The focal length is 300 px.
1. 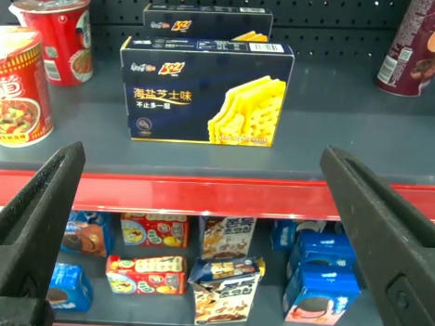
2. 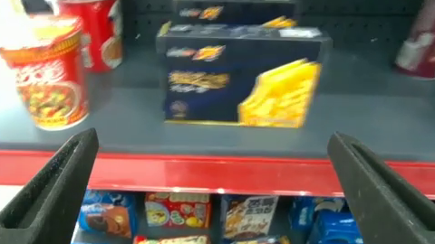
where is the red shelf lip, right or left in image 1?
left
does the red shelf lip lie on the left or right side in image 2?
left
